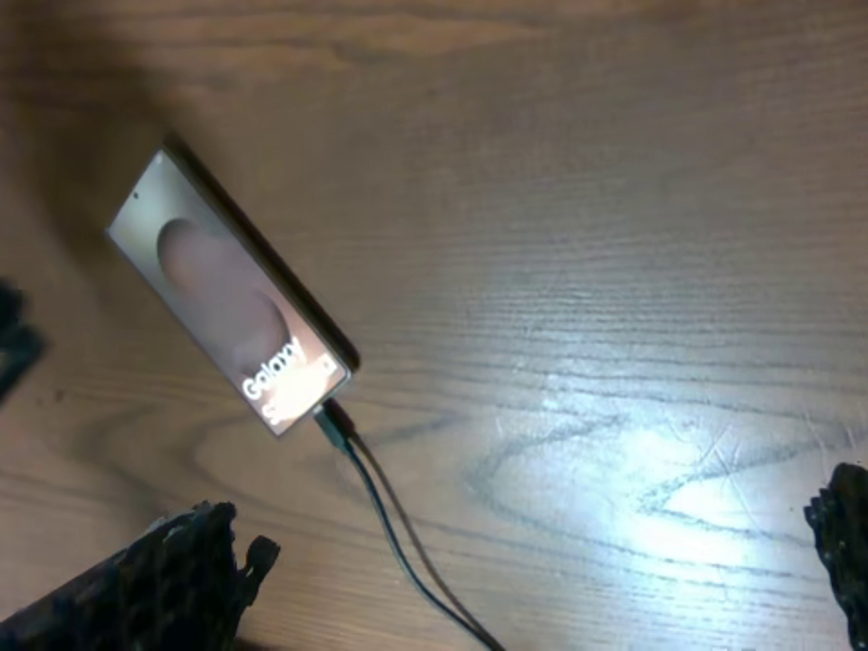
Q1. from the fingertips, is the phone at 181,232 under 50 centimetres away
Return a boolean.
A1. True

